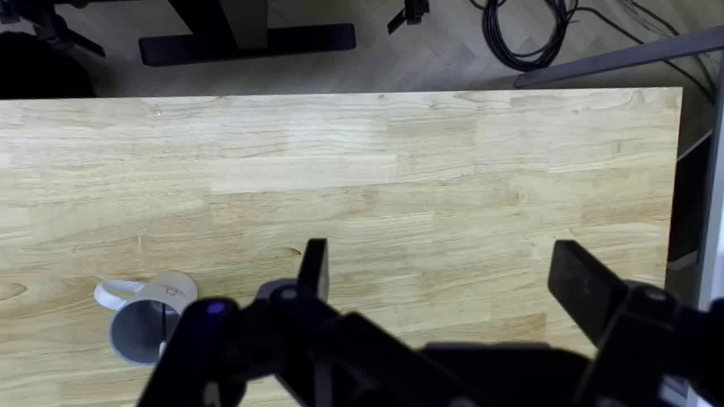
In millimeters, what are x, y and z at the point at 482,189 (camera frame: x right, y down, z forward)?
(196, -28, 690)

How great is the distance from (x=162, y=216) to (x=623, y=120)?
30.41 inches

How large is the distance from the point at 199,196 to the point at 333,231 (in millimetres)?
202

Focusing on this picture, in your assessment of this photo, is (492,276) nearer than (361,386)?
No

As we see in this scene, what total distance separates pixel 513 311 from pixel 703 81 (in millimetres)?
1520

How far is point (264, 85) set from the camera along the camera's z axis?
1.29 meters

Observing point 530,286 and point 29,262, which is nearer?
point 29,262

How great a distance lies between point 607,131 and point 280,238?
0.59 m

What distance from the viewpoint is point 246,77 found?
1.27m

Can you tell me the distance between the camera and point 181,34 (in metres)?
1.22

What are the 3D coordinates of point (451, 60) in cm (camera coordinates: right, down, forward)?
(29.4, -49.0, 139.4)

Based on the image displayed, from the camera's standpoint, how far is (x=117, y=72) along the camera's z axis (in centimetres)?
120.0

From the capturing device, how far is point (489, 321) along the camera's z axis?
0.74 metres

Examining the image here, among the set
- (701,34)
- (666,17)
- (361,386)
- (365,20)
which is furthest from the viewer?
(666,17)

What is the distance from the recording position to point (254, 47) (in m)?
1.16

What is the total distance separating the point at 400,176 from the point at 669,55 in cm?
68.0

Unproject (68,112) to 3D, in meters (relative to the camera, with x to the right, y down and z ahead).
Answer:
(-0.386, -0.123, 0.543)

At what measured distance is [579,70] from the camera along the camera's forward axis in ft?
3.68

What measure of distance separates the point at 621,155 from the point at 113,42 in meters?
1.31

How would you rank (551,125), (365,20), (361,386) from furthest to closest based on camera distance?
(365,20), (551,125), (361,386)

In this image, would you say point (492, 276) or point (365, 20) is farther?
point (365, 20)

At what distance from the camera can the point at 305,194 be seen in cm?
62.8

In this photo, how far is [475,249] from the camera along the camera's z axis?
706 mm
